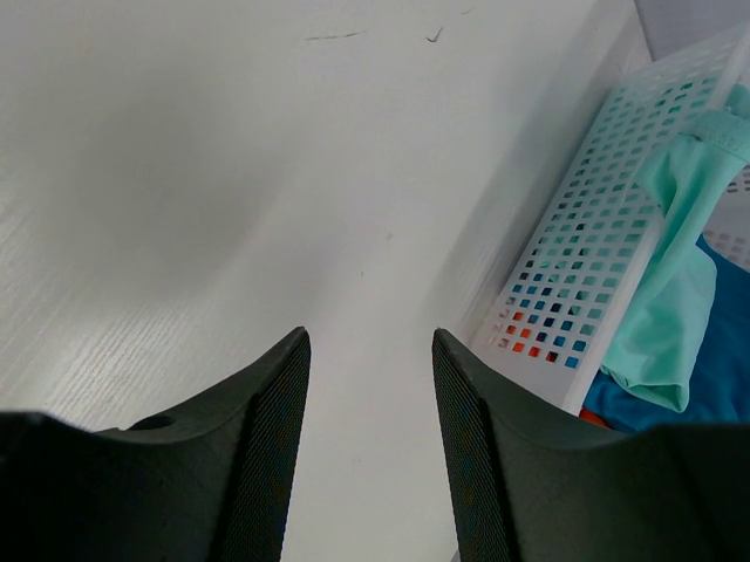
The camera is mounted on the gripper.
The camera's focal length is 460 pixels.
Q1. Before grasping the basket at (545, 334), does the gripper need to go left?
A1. nope

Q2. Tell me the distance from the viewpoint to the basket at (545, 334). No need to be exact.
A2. 28 centimetres

